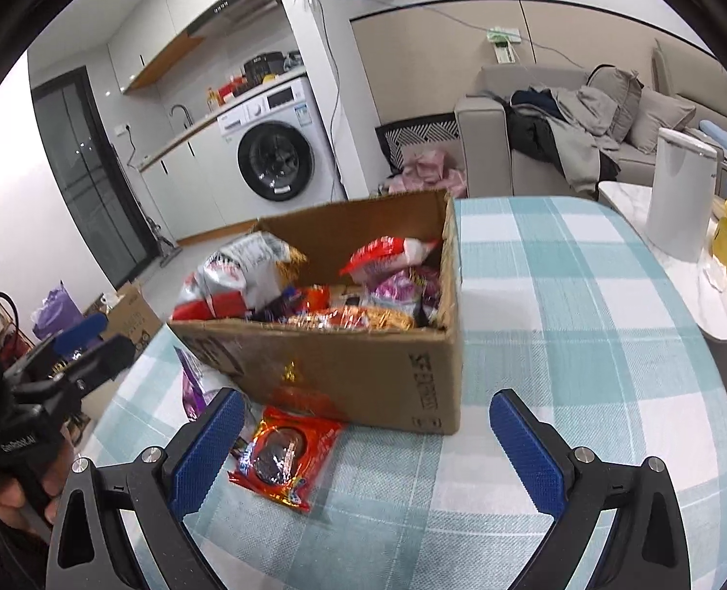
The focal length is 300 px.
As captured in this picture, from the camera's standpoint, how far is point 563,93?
3.034 ft

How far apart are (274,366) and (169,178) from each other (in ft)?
8.192

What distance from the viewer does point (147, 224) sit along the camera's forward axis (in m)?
2.114

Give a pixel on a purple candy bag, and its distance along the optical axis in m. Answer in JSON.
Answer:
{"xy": [191, 386], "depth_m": 0.189}

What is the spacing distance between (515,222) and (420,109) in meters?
1.648

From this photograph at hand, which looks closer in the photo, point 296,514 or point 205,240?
point 296,514

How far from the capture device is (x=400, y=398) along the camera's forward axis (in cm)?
15.2

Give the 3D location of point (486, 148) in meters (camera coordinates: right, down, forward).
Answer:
(0.466, -0.568, 0.982)

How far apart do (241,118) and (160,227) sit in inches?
60.12

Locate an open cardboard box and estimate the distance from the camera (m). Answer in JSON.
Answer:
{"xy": [354, 377], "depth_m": 0.149}

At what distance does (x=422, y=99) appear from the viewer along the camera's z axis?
1542mm

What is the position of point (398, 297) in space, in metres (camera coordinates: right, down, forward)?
(0.023, 0.002, 0.199)

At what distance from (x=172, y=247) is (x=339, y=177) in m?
1.867

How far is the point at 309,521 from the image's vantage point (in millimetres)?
147

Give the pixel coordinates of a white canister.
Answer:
(680, 192)

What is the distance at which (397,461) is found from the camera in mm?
170

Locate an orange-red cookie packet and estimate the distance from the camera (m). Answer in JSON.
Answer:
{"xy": [286, 454], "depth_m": 0.164}

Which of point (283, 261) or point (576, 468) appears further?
point (283, 261)

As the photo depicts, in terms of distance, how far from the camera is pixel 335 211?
263mm

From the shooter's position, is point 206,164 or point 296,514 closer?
point 296,514

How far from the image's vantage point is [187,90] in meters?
1.772
